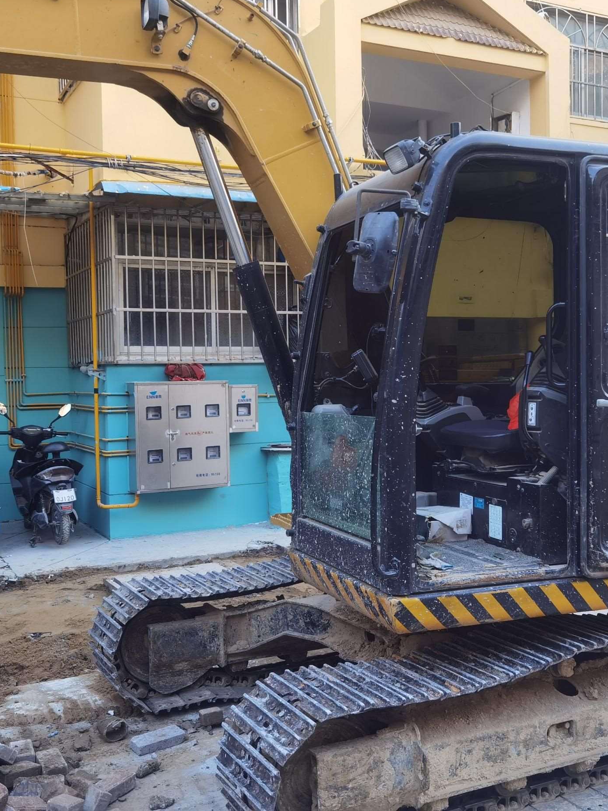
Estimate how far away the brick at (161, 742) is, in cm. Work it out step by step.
Endpoints: (129, 747), (185, 731)
True span: about 25.7 cm
Span in pixels = sqrt((185 - 129)^2 + (747 - 731)^2) = 58 px
Focal length: about 880 px
Distance from the camera = focal length * true span / span in pixels = 880 * 25.7 / 58 = 389.9 cm
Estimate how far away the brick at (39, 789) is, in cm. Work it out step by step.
Endpoints: (12, 790), (66, 788)
True span: about 20.5 cm
Span in pixels = sqrt((66 - 12)^2 + (790 - 788)^2) = 54 px
Distance from the camera = focal length * true span / span in pixels = 880 * 20.5 / 54 = 334.1 cm
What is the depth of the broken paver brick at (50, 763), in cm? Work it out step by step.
Endpoints: (37, 761), (66, 762)
True span: about 11.7 cm
Span in pixels = sqrt((66 - 37)^2 + (762 - 761)^2) = 29 px
Distance from the camera = focal length * true span / span in pixels = 880 * 11.7 / 29 = 355.0 cm
